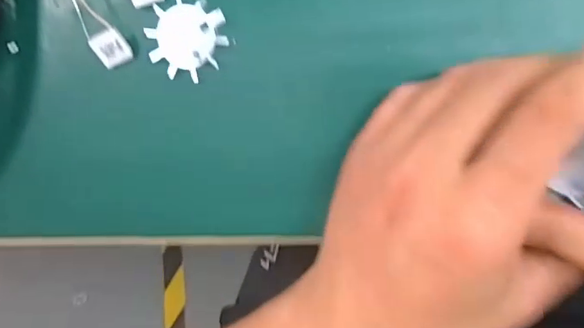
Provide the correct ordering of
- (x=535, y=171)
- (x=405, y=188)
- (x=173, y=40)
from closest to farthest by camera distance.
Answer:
(x=535, y=171), (x=405, y=188), (x=173, y=40)

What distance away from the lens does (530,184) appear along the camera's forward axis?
16.4cm

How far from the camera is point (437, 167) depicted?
179 mm

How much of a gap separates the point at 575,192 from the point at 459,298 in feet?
0.245

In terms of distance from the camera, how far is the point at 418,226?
0.177 m

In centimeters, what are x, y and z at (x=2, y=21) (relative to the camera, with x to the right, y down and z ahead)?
(-15.2, -7.5, 25.9)

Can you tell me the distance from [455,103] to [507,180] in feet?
0.128

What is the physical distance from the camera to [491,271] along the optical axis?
174 mm

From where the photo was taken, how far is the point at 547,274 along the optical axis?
20.1 centimetres

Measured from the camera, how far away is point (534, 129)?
0.531 feet

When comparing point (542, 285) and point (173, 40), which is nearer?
point (542, 285)

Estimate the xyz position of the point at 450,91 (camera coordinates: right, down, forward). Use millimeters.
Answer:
(62, -29, 195)

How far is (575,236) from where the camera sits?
0.608 feet

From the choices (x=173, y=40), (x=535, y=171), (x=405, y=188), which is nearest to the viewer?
(x=535, y=171)

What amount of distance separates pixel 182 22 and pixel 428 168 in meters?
0.139

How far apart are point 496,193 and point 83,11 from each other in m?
0.203

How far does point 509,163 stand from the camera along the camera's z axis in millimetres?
164

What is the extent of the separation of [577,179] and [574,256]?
3.8cm

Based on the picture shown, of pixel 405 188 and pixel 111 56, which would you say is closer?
pixel 405 188

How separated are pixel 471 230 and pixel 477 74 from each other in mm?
62

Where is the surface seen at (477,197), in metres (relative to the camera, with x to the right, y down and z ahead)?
(0.060, 0.010, 0.166)

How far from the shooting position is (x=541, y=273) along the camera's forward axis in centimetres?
20.0
